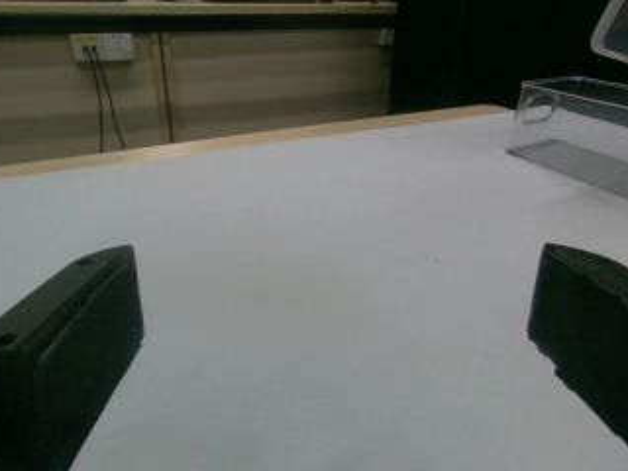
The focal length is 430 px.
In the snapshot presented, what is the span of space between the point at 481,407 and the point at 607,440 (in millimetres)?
50

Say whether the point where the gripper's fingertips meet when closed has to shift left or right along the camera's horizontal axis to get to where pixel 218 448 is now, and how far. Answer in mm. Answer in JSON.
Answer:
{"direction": "left", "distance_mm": 42}

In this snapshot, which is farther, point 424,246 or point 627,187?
point 627,187

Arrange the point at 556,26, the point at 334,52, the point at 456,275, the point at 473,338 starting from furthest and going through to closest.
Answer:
the point at 334,52
the point at 556,26
the point at 456,275
the point at 473,338

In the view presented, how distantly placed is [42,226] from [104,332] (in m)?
0.267

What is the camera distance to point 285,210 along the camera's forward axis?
0.332 m

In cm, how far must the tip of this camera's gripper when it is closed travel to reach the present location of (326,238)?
18.9

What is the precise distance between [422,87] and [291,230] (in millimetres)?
1329

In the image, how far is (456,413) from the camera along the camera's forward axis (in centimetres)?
18.9

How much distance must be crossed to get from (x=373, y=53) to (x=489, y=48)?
1.905 ft

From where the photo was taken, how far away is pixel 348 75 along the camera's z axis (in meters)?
1.781

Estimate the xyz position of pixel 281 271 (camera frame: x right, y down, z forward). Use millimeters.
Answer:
(-20, 23, 266)

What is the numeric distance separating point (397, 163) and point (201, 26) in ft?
2.886

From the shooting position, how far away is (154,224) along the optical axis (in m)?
0.303

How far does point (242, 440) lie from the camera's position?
17.1 cm

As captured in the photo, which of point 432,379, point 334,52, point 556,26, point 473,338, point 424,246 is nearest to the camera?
point 432,379

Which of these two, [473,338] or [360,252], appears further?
[360,252]

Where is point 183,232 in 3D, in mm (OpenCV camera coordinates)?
(-92, -2, 297)

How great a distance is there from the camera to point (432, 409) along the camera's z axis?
0.622 feet

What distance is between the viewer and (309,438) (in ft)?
0.569

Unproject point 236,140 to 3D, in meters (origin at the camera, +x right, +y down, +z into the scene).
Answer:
(-0.097, -0.119, 0.527)

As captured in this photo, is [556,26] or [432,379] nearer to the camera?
[432,379]

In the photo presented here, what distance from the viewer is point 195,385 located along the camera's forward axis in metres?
0.191

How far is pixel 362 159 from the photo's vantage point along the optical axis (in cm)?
42.8

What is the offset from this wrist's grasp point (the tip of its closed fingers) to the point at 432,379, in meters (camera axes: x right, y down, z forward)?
(0.052, 0.061, 0.090)

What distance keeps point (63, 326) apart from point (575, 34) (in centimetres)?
131.9

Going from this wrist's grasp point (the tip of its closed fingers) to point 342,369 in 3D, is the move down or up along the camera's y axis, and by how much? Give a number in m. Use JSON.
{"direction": "down", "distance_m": 0.057}
